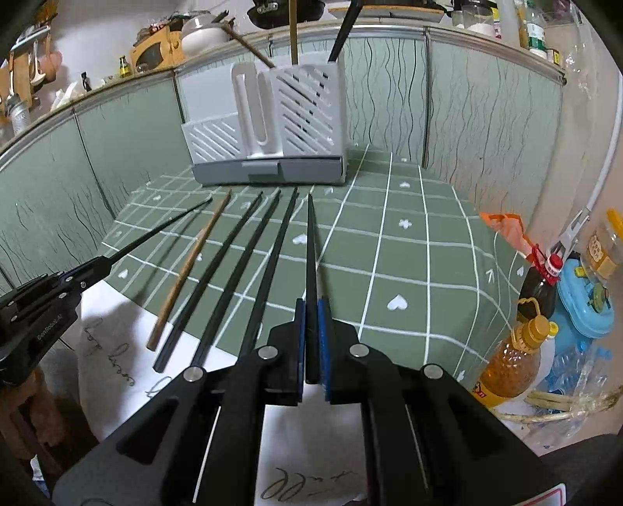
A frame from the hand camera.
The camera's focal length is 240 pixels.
* **the surface at (336, 69) camera distance:** 21.2 cm
* **the surface at (157, 125) camera distance:** 68.7 cm
* **the surface at (293, 251) camera distance:** 22.1 cm
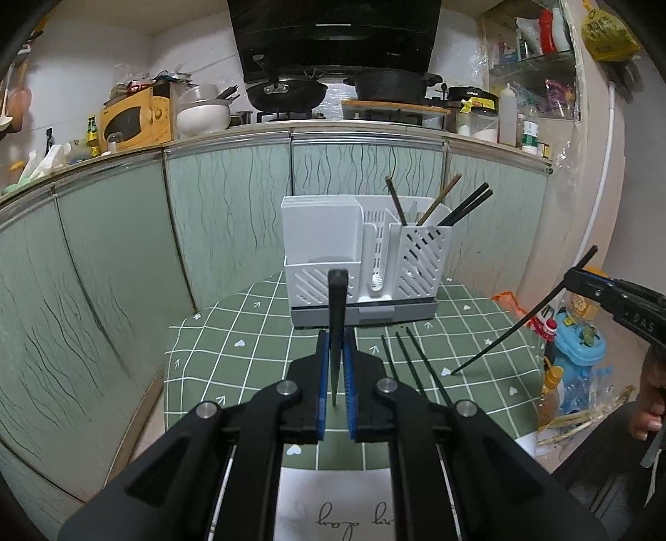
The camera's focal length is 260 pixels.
* **the surface at (156, 262) camera distance:** 70.2 cm
* **the surface at (482, 360) camera distance:** 32.0 cm
* **the surface at (143, 346) camera distance:** 62.2 cm
